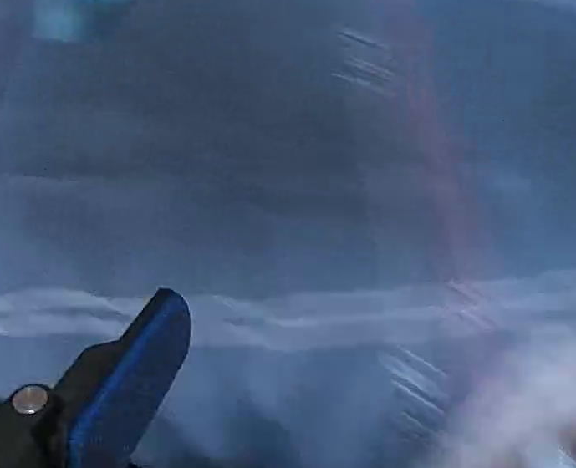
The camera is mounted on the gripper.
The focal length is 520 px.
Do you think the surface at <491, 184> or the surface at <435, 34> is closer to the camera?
The surface at <491, 184>.

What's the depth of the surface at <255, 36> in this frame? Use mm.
354 millimeters.

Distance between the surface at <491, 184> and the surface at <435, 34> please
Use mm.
140 millimeters.

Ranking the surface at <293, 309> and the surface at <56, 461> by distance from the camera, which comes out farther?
The surface at <293, 309>.

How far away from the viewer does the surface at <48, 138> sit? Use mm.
300 millimeters.

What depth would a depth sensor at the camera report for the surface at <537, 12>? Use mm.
397 millimeters.

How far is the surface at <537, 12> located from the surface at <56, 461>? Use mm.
482 millimeters.

